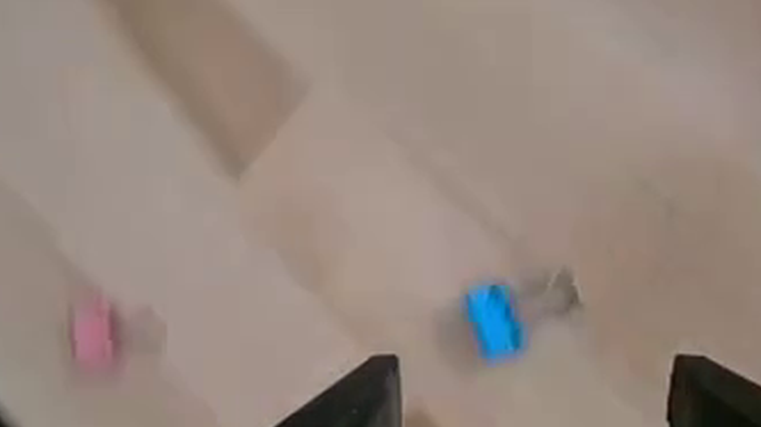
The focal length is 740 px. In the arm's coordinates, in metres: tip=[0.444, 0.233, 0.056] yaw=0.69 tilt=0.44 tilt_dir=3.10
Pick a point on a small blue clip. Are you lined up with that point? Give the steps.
Small blue clip: at (497, 323)
Where the gripper would land: (605, 325)
Offset right in the image ≈ -0.023 m
Offset up in the image ≈ 0.000 m
Image right, in the arm's axes = (cos(yaw), sin(yaw)) = (cos(0.69), sin(0.69)) = (0.771, 0.637)
Image up, in the arm's axes = (-sin(yaw), cos(yaw)) = (-0.637, 0.771)
Move = offset right × image right + offset up × image up = -0.023 × (0.771, 0.637) + 0.000 × (-0.637, 0.771) = (-0.018, -0.015) m
Target = tip + move = (0.444, 0.233) + (-0.018, -0.015) = (0.426, 0.218) m
Distance to move = √((-0.018)² + (-0.015)²) = 0.023 m
Lined up (within 0.02 m)? 0.023 ≥ 0.02, so no
